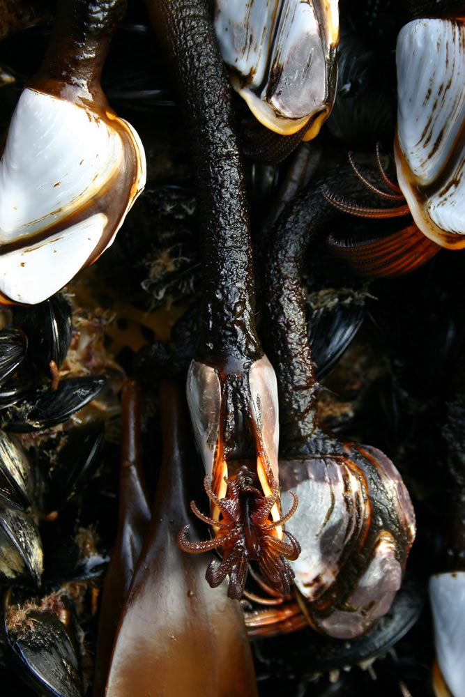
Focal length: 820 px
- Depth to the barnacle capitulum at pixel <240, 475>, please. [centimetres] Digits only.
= 11.6
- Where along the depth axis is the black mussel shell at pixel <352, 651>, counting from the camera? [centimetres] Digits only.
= 14.0
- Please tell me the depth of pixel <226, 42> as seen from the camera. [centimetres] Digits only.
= 12.0
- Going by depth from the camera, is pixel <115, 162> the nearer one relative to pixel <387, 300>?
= Yep.
